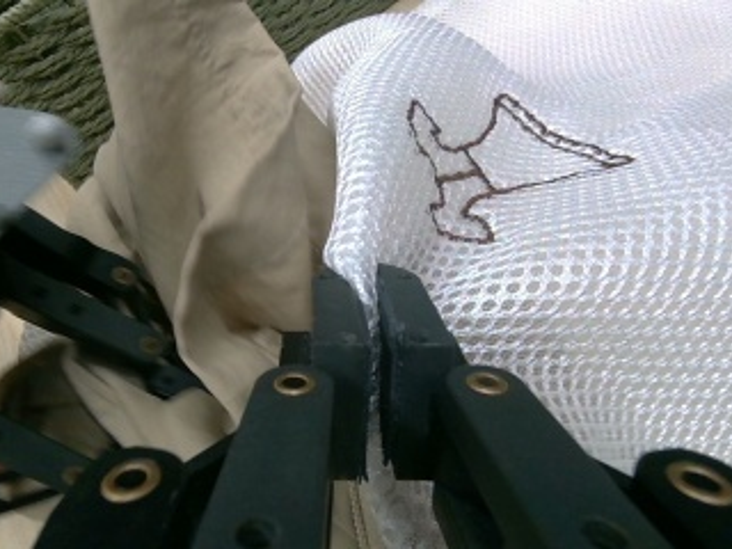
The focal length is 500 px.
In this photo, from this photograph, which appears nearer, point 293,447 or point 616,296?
point 293,447

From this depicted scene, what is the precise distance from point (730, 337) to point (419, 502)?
10.9cm

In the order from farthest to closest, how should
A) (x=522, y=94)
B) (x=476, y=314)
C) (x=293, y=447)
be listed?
(x=522, y=94) > (x=476, y=314) > (x=293, y=447)

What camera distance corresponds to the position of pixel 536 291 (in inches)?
5.38

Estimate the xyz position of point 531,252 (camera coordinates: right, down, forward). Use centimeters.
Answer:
(4.7, -0.6, 14.6)

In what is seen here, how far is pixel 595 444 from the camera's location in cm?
14.9

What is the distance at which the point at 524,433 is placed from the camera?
65 mm

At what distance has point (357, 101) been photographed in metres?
0.156

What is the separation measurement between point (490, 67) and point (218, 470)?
178 mm

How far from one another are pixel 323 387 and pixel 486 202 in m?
0.119

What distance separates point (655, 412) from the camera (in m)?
0.153

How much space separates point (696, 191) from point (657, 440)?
76mm

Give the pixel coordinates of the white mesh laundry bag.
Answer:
(575, 284)

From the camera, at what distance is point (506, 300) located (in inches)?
5.42

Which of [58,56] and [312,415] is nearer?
[312,415]

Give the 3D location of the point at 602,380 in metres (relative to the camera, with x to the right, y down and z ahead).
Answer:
(0.065, 0.030, 0.145)

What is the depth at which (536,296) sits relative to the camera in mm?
136

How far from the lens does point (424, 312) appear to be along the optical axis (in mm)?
91
